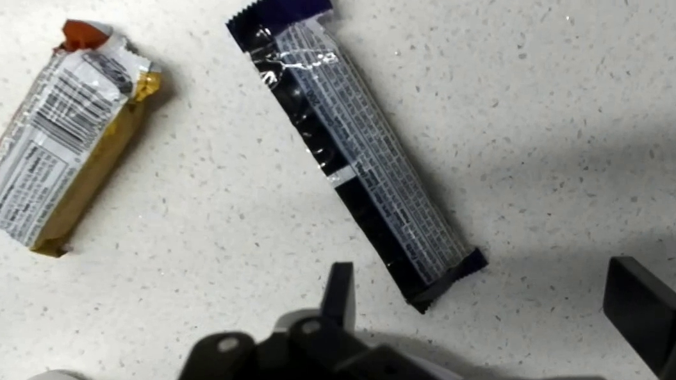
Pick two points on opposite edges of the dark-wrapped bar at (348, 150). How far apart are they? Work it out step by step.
Actual size ≈ 3.8 cm
Edges: (321, 169), (389, 124)
Apparent size = √((389 − 321)² + (169 − 124)²) = 82 px
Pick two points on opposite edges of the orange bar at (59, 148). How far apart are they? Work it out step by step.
Actual size ≈ 11.3 cm
Edges: (9, 235), (125, 36)
Apparent size = √((125 − 9)² + (235 − 36)²) = 230 px
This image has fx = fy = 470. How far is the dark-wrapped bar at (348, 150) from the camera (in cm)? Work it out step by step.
Distance = focal length × actual size / apparent size = 470 × 3.8 / 82 = 21.8 cm
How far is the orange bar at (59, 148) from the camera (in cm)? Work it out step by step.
Distance = focal length × actual size / apparent size = 470 × 11.3 / 230 = 23.1 cm
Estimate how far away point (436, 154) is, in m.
0.226
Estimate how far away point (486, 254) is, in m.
0.241
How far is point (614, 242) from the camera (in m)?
0.234
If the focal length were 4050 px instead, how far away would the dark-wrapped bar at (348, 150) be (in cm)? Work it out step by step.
Distance = focal length × actual size / apparent size = 4050 × 3.8 / 82 = 187.7 cm
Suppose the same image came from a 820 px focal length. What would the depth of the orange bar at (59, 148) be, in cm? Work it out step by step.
Distance = focal length × actual size / apparent size = 820 × 11.3 / 230 = 40.3 cm
